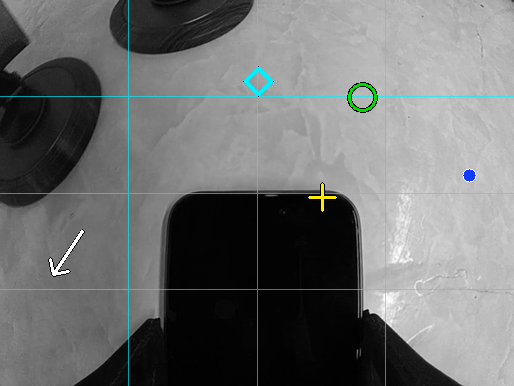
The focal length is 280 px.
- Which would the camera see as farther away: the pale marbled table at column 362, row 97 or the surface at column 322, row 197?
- The pale marbled table at column 362, row 97.
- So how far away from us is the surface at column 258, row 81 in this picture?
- Around 130 millimetres.
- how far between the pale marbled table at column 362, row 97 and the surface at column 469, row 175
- Around 68 millimetres.
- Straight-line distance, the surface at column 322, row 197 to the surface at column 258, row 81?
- Around 67 millimetres.
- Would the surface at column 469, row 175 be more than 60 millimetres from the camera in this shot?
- Yes.
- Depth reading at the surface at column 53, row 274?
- Around 103 millimetres.
